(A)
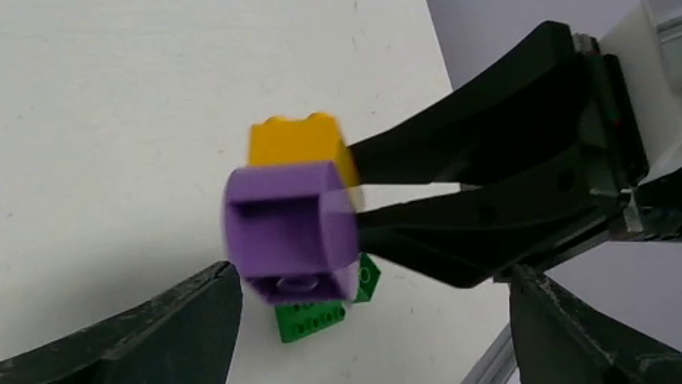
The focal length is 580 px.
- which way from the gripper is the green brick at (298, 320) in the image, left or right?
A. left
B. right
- A
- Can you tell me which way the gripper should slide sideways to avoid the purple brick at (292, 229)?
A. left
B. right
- B
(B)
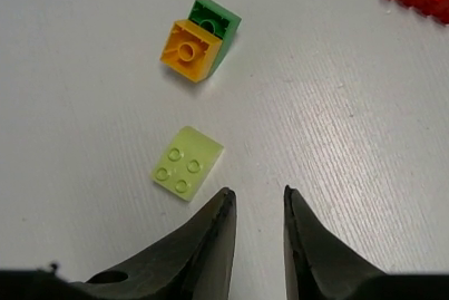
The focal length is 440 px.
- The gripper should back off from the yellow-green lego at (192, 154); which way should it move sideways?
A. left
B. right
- B
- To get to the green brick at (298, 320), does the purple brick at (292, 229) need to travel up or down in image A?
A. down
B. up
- A
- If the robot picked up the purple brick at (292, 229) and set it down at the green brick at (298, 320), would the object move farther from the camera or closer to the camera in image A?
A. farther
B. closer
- A
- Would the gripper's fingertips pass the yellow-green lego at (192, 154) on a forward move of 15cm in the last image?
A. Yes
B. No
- A
